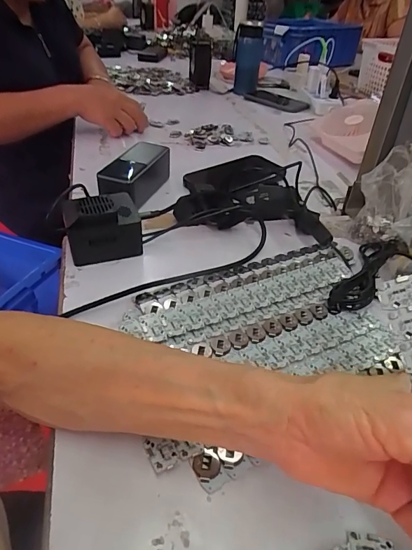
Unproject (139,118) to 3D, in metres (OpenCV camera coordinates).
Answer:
(-0.127, -0.298, 0.742)

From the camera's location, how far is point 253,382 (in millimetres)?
209

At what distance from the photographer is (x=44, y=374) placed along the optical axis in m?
0.25

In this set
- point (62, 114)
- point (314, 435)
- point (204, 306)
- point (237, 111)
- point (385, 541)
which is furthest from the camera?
point (237, 111)

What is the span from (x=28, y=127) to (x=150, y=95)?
44.7cm

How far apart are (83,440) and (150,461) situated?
5.1 centimetres

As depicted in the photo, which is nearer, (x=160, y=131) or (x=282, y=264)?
(x=282, y=264)

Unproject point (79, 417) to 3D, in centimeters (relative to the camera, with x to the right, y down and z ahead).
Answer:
(-7.9, 9.0, 24.5)

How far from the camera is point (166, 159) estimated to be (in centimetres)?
60.5

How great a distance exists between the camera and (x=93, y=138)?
30.32 inches

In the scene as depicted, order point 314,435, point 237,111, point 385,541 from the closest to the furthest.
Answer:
point 314,435
point 385,541
point 237,111

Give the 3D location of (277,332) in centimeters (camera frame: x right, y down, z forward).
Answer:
(6.5, 5.2, 35.1)

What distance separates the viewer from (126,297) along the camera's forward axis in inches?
14.74

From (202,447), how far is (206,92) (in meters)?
1.05

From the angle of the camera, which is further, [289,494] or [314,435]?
[289,494]

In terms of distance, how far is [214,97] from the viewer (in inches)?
42.31

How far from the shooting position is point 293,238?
491 mm

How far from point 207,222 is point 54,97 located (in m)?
0.42

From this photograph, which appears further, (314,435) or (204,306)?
(204,306)

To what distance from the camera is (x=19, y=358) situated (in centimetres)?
25.3

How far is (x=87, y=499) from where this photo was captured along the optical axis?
23.7 cm

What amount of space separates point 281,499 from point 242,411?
83mm

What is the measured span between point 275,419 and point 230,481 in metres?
0.08
